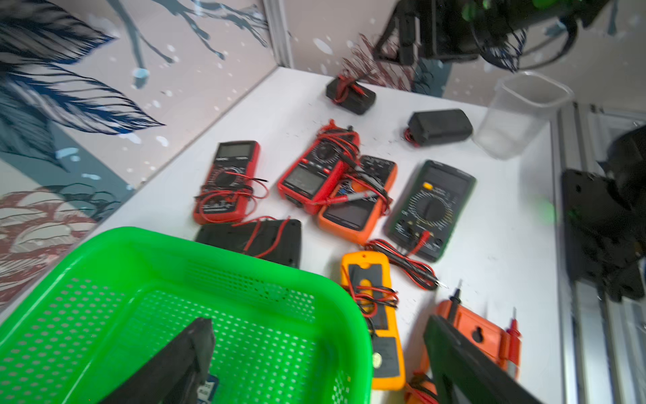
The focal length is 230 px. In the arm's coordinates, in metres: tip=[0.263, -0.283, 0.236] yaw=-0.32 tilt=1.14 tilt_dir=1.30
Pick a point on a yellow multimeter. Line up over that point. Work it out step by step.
Yellow multimeter: pixel (366, 265)
Spot straight below the gripper: (337, 364)
Gap right in the picture: about 0.043 m
Gap up in the picture: about 0.097 m
Picture right, in the arm's axes = (cos(yaw), sin(yaw)) = (cos(-0.32), sin(-0.32)) = (0.949, -0.315)
Picture up, in the arm's axes = (-sin(yaw), cos(yaw)) = (0.315, 0.949)
Move = gap right * picture right + gap up * picture up = 0.043 * (0.949, -0.315) + 0.097 * (0.315, 0.949) = (0.071, 0.079) m
New position = tip + move = (0.263, -0.283) + (0.071, 0.079) = (0.334, -0.204) m
Distance to move = sqrt(0.071^2 + 0.079^2) = 0.106 m
Already lined up (within 0.02 m)? 0.106 >= 0.02, so no
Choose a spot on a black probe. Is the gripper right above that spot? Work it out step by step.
Black probe: pixel (454, 298)
Spot straight below the gripper: (337, 364)
Gap right in the picture: about 0.139 m
Gap up in the picture: about 0.059 m
Picture right, in the arm's axes = (cos(yaw), sin(yaw)) = (cos(-0.32), sin(-0.32)) = (0.949, -0.315)
Picture up, in the arm's axes = (-sin(yaw), cos(yaw)) = (0.315, 0.949)
Move = gap right * picture right + gap up * picture up = 0.139 * (0.949, -0.315) + 0.059 * (0.315, 0.949) = (0.150, 0.012) m
New position = tip + move = (0.263, -0.283) + (0.150, 0.012) = (0.413, -0.271) m
Distance to move = sqrt(0.150^2 + 0.012^2) = 0.150 m
Lined up (within 0.02 m)? 0.150 >= 0.02, so no
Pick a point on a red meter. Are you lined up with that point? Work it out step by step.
Red meter: pixel (306, 186)
Spot straight below the gripper: (337, 364)
Gap right in the picture: about -0.039 m
Gap up in the picture: about 0.227 m
Picture right, in the arm's axes = (cos(yaw), sin(yaw)) = (cos(-0.32), sin(-0.32)) = (0.949, -0.315)
Picture up, in the arm's axes = (-sin(yaw), cos(yaw)) = (0.315, 0.949)
Move = gap right * picture right + gap up * picture up = -0.039 * (0.949, -0.315) + 0.227 * (0.315, 0.949) = (0.034, 0.228) m
New position = tip + move = (0.263, -0.283) + (0.034, 0.228) = (0.297, -0.055) m
Distance to move = sqrt(0.034^2 + 0.228^2) = 0.231 m
Lined up (within 0.02 m)? 0.231 >= 0.02, so no
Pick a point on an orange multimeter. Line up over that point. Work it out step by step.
Orange multimeter: pixel (348, 219)
Spot straight below the gripper: (337, 364)
Gap right in the picture: about 0.025 m
Gap up in the picture: about 0.163 m
Picture right, in the arm's axes = (cos(yaw), sin(yaw)) = (cos(-0.32), sin(-0.32)) = (0.949, -0.315)
Picture up, in the arm's axes = (-sin(yaw), cos(yaw)) = (0.315, 0.949)
Move = gap right * picture right + gap up * picture up = 0.025 * (0.949, -0.315) + 0.163 * (0.315, 0.949) = (0.075, 0.147) m
New position = tip + move = (0.263, -0.283) + (0.075, 0.147) = (0.338, -0.136) m
Distance to move = sqrt(0.075^2 + 0.147^2) = 0.165 m
Already lined up (within 0.02 m)? 0.165 >= 0.02, so no
